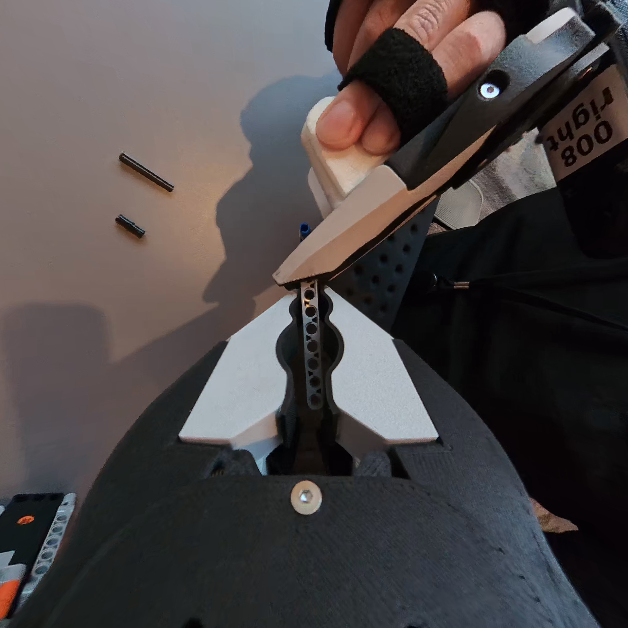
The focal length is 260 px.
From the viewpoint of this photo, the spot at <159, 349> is 193 millimeters away.
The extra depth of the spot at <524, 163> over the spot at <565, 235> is 1304 millimeters.
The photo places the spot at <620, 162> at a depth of 115 millimeters.
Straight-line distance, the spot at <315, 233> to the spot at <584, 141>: 138 millimeters.
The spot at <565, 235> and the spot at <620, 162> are 178 millimeters apart.
